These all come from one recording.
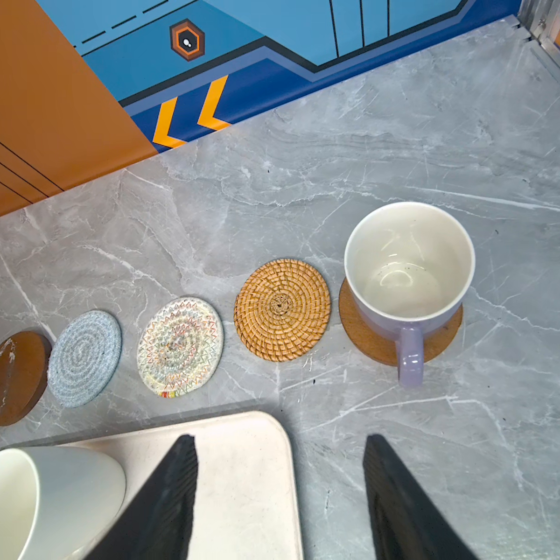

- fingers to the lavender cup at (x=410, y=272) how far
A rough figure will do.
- 23 centimetres.
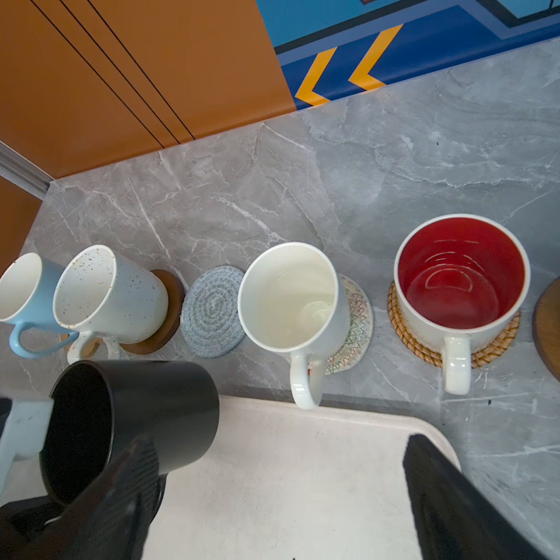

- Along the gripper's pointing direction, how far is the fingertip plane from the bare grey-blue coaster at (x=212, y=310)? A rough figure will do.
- 27 centimetres.
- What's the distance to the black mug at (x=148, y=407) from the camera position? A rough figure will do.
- 21 centimetres.
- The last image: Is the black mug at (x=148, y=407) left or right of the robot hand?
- Left.
